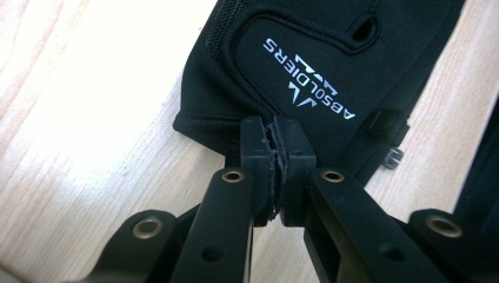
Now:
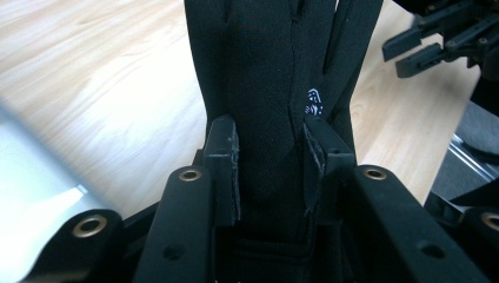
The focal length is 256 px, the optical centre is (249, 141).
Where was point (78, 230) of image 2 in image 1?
on the gripper
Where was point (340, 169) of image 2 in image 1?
on the gripper
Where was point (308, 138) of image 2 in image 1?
on the gripper
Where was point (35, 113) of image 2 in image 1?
out of view
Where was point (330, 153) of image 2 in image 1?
on the gripper
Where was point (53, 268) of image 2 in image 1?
on the gripper
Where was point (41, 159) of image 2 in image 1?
out of view
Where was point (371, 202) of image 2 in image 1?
on the gripper
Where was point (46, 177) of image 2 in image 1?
out of view
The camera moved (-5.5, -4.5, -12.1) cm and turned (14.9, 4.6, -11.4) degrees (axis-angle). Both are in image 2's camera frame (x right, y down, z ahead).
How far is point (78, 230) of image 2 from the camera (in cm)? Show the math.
Same point in image 1: it moves with the camera, so can't triangulate
Estimated depth: about 5.8 cm
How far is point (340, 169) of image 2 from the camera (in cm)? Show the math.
Same point in image 1: it moves with the camera, so can't triangulate
Estimated depth: about 8.0 cm
